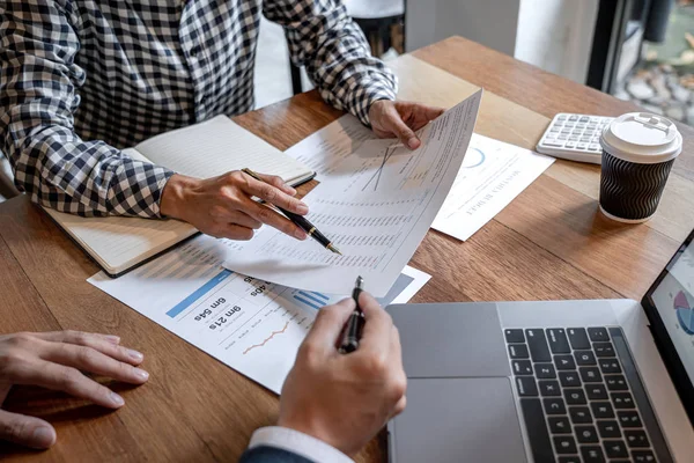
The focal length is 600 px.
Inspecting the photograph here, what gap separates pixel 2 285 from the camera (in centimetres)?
76

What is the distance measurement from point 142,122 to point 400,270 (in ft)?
2.43

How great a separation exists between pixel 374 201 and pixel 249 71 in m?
0.59

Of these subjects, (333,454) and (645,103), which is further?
(645,103)

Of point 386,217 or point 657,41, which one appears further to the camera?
point 657,41

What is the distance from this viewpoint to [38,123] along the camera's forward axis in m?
0.90

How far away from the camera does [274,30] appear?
331 cm

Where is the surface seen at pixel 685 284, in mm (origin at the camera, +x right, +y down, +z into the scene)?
(326, 51, 581)

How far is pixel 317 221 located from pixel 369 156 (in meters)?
0.18

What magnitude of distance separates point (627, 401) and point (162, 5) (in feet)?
3.07

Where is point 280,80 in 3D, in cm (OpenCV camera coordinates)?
(-32, -72, 287)

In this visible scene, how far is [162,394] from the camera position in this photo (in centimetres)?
62

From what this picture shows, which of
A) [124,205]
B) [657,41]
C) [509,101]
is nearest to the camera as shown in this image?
[124,205]

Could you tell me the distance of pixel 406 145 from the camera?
921mm

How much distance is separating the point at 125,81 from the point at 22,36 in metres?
0.21

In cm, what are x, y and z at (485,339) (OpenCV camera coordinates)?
(15, 11, 63)

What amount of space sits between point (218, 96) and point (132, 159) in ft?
1.20

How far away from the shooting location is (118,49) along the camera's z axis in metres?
1.06

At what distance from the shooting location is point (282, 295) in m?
0.71

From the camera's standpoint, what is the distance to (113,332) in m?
0.68

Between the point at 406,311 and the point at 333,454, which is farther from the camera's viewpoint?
the point at 406,311

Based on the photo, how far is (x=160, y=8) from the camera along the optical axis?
1048 millimetres

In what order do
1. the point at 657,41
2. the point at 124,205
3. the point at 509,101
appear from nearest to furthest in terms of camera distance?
the point at 124,205 → the point at 509,101 → the point at 657,41
